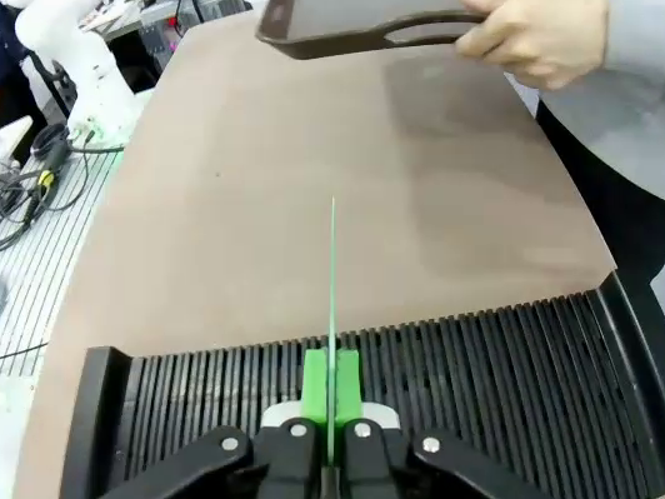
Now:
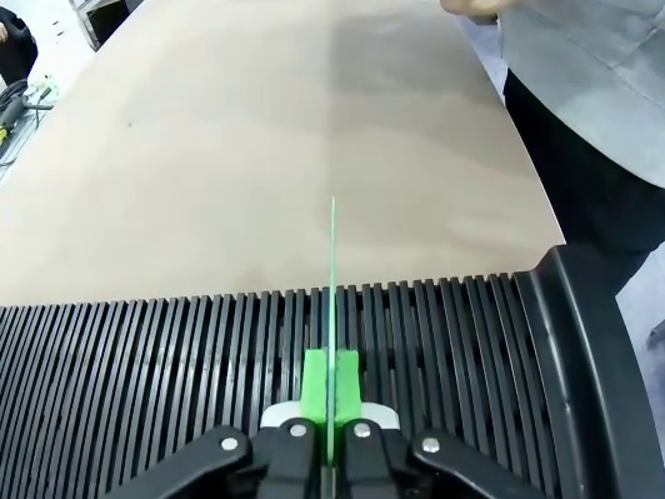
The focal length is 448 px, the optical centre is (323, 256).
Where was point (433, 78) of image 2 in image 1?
[487, 121]
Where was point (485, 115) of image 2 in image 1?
[536, 153]
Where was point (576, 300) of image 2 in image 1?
[633, 309]
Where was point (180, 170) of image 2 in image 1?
[284, 219]
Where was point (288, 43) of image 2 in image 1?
[348, 89]
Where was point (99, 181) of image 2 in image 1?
[202, 231]
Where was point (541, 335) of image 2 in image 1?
[609, 337]
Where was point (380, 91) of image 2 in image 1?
[446, 137]
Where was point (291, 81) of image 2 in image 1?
[364, 130]
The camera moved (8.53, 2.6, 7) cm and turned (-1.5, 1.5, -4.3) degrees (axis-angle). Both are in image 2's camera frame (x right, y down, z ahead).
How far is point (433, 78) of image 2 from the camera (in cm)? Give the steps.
Same point in image 1: (487, 121)
Lens distortion: too large to triangulate
Estimated depth ~ 44.4 cm
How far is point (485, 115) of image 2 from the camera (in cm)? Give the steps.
Same point in image 1: (536, 153)
Lens distortion: too large to triangulate
Estimated depth ~ 39.6 cm
